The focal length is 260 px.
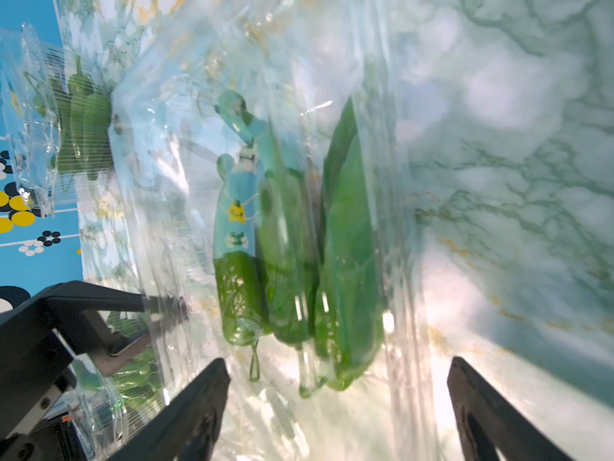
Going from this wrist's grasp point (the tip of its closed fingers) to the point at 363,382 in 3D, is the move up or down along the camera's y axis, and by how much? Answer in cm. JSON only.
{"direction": "down", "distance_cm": 2.7}

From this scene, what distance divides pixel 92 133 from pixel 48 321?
0.232 metres

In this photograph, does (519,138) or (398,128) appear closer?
(519,138)

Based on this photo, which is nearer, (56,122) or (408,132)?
(408,132)

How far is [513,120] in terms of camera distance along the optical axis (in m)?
0.083

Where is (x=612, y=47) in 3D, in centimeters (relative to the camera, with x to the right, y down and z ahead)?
(8.9, -5.0, 6.6)

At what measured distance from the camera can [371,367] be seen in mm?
131

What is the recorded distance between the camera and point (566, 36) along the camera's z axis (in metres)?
0.071

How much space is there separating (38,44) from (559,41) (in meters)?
0.471

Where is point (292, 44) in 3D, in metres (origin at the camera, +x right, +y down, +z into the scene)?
(-0.007, -0.091, 0.135)

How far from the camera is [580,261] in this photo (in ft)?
0.250

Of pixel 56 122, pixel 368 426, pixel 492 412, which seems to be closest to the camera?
pixel 492 412

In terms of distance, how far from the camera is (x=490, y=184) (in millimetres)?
89

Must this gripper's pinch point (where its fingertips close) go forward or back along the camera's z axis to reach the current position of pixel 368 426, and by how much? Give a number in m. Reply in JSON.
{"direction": "forward", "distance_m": 0.043}

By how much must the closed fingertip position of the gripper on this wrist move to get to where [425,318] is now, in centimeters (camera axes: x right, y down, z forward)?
(4.4, -1.3, 1.5)

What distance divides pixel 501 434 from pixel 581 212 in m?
0.067

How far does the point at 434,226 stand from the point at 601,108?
5.9 centimetres

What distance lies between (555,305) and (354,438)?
121mm

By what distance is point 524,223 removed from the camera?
8.4cm

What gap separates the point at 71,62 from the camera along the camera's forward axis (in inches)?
13.02

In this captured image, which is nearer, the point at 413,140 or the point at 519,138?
the point at 519,138

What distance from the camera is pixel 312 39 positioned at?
127 mm

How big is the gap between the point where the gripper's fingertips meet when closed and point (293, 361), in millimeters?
83

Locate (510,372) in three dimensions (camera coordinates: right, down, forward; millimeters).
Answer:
(78, 51, 93)

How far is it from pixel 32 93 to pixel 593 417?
0.513 meters

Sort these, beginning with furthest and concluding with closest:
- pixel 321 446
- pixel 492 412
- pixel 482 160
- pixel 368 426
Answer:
pixel 321 446 > pixel 368 426 > pixel 482 160 > pixel 492 412

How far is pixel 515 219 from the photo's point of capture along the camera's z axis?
86mm
